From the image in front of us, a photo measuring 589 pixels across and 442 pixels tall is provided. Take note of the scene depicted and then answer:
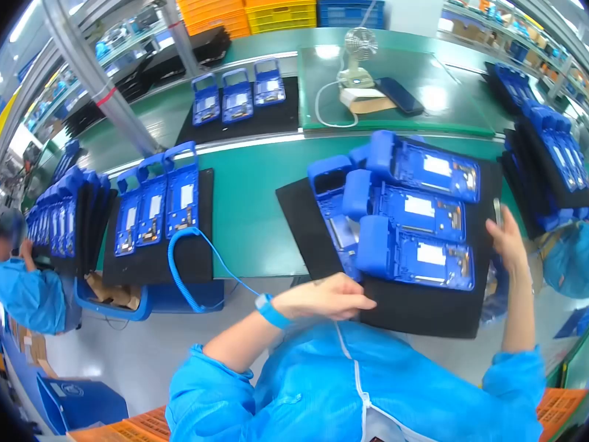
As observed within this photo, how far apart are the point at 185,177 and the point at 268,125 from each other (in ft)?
0.773

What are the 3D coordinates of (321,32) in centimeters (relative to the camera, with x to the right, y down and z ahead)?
(20.2, -160.5, 142.0)

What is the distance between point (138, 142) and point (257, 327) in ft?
1.707

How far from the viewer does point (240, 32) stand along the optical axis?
3.787 feet

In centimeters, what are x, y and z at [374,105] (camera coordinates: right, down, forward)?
(20.3, -29.6, 50.0)

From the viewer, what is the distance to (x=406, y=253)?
0.312 meters

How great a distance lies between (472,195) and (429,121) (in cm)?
27.2

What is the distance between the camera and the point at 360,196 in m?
0.319

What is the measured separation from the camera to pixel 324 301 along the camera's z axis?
26.2cm

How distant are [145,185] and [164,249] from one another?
0.603ft

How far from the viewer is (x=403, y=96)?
48.0cm

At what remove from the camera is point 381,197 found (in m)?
0.355

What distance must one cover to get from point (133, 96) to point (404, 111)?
3.850 feet

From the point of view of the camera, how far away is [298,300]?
0.276m

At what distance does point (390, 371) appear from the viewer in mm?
258

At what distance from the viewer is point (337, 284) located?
0.285 m

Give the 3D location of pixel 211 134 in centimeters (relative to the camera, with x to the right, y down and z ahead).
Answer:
(-21.9, -22.4, 53.4)

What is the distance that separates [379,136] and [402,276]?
0.220 metres
